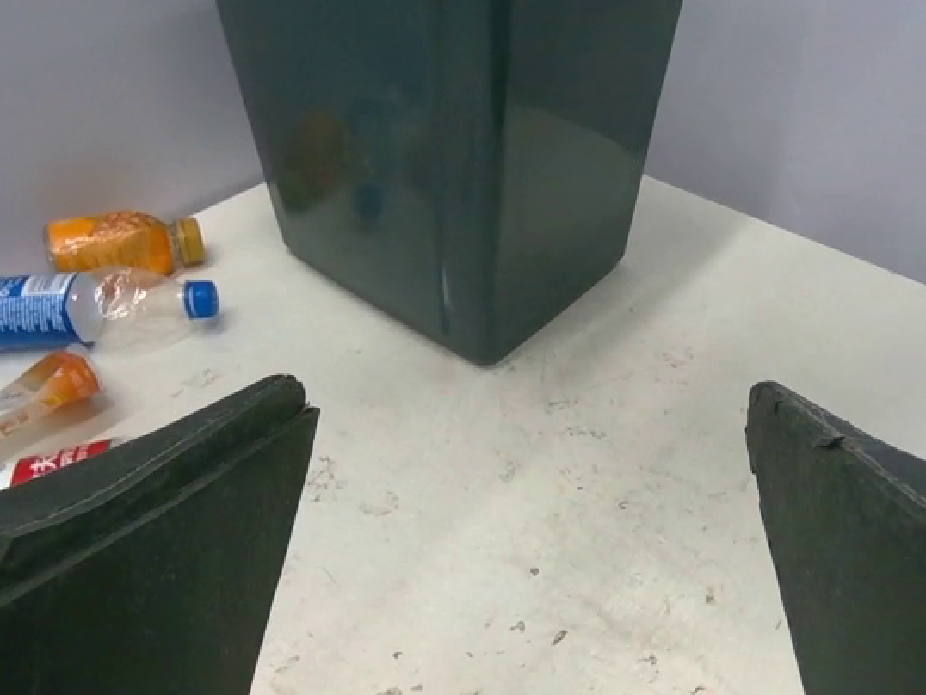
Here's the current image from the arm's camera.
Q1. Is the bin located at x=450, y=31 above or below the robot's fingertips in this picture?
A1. Above.

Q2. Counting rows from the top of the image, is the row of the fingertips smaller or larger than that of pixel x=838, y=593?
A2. Smaller.

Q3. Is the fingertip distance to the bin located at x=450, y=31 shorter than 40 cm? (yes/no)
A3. Yes.

